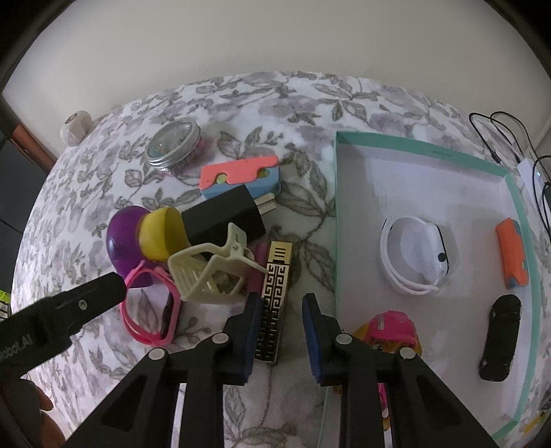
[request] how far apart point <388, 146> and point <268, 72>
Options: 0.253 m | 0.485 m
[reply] 0.253 m
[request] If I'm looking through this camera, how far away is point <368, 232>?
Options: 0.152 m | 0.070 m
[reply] 0.152 m
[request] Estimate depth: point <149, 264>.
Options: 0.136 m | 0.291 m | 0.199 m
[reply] 0.136 m
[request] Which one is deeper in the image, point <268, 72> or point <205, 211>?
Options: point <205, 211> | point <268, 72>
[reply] point <268, 72>
